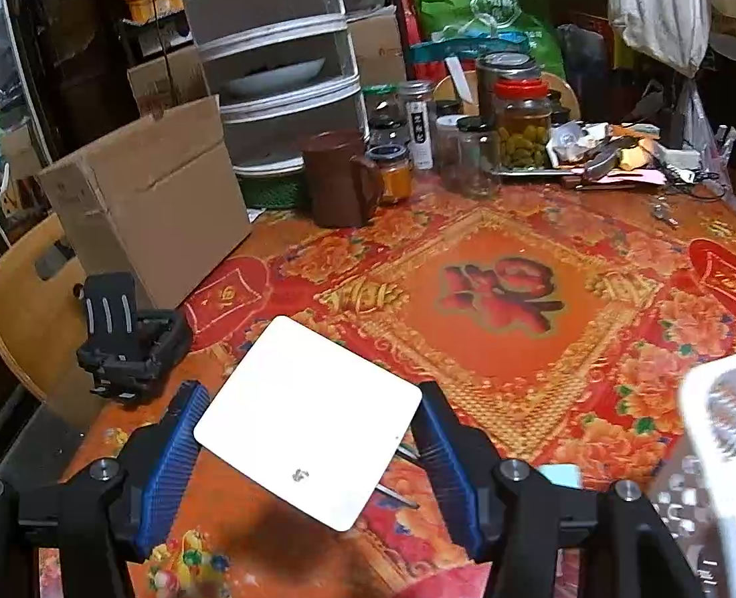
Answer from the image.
In camera coordinates, the point at (x=232, y=38) has a depth of eighteen inches.
The distance from the camera to the point at (x=479, y=467) is three inches.
Out of the point at (x=162, y=54) and the point at (x=61, y=378), the one further from the camera is the point at (x=162, y=54).
The vector from the point at (x=61, y=378) to the point at (x=479, y=467) has a length of eighteen inches.
